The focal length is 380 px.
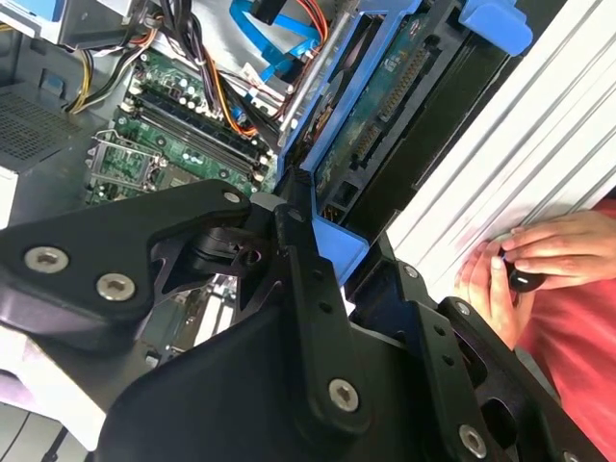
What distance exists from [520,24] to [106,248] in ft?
0.365

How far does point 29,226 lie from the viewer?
0.225 feet

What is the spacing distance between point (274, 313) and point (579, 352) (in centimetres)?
70.2

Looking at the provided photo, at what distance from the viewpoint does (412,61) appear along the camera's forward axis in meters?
0.111

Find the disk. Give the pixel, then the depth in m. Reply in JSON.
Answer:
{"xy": [384, 101], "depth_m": 0.117}

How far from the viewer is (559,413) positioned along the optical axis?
0.291 ft

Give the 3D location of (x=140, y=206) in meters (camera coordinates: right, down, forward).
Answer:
(-0.038, -0.005, 0.087)

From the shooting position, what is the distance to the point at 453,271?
521mm

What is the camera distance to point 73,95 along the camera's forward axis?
39.6cm

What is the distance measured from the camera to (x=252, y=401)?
6.3 centimetres

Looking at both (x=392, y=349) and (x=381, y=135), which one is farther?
(x=381, y=135)

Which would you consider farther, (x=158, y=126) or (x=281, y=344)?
(x=158, y=126)

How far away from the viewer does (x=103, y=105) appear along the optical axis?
40.2 cm

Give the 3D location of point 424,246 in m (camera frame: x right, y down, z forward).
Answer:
(0.156, 0.023, 0.501)

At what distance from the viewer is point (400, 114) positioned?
4.56 inches

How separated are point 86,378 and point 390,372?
0.190ft

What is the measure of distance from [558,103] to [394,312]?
0.420 meters

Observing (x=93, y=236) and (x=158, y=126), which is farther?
(x=158, y=126)
